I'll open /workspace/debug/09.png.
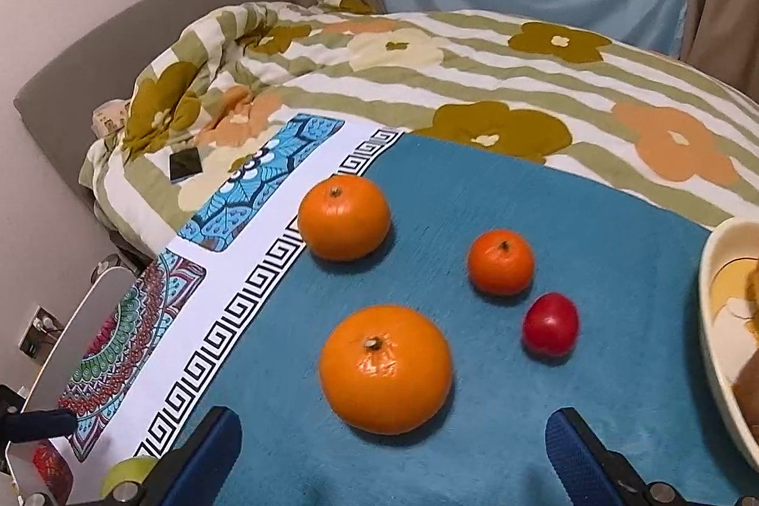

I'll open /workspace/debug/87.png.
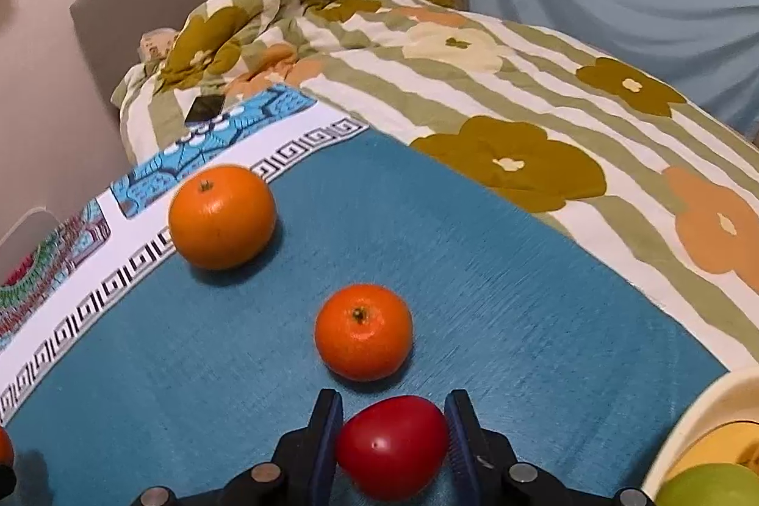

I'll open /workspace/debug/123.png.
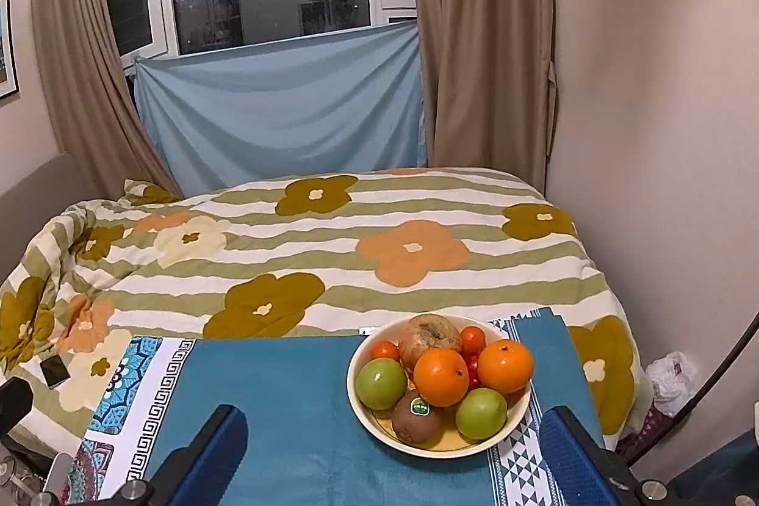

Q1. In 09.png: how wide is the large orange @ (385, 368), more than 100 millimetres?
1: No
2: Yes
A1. 1

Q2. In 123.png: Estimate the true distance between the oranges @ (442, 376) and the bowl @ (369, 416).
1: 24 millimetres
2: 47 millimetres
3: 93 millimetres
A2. 3

